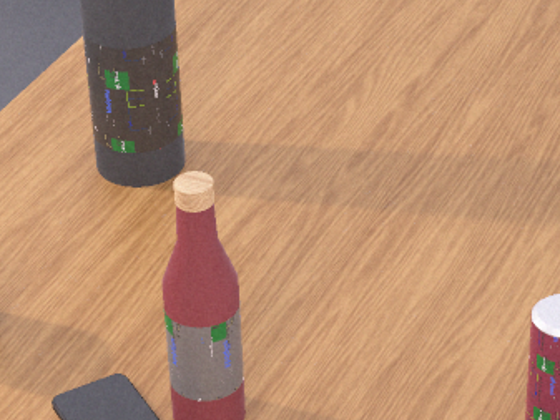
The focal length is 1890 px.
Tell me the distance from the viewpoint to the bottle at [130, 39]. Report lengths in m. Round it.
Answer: 1.7 meters
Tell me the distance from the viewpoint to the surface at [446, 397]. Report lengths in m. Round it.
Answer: 1.6 meters
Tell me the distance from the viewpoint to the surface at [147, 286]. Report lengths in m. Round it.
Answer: 1.7 meters
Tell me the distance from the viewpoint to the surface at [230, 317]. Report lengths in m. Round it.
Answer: 1.5 meters
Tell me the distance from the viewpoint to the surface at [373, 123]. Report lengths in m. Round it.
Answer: 1.9 meters
